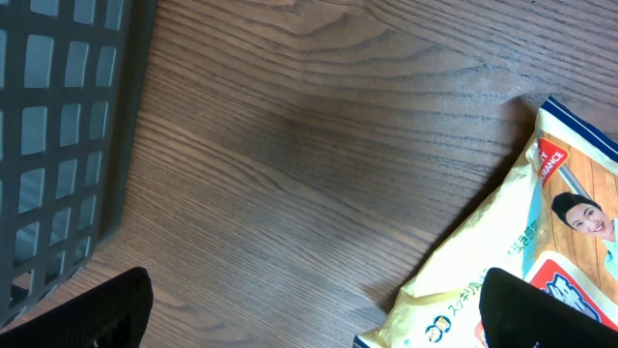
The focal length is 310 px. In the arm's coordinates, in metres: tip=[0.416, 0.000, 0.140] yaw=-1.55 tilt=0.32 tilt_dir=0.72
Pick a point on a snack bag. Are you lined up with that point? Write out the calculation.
Snack bag: at (537, 232)
Going straight down, the gripper lands at: (350, 179)
Error right in the picture ≈ 0.115 m
Error up in the picture ≈ -0.018 m
Picture right, in the arm's axes = (cos(yaw), sin(yaw)) = (cos(-1.55), sin(-1.55)) = (0.021, -1.000)
Picture up, in the arm's axes = (-sin(yaw), cos(yaw)) = (1.000, 0.021)
Move = error right × picture right + error up × picture up = 0.115 × (0.021, -1.000) + (-0.018) × (1.000, 0.021) = (-0.016, -0.115) m
Goal = tip + move = (0.416, 0.000) + (-0.016, -0.115) = (0.400, -0.115) m
Length of the move = √((-0.016)² + (-0.115)²) = 0.116 m
Lined up (within 0.02 m)? 0.116 ≥ 0.02, so no
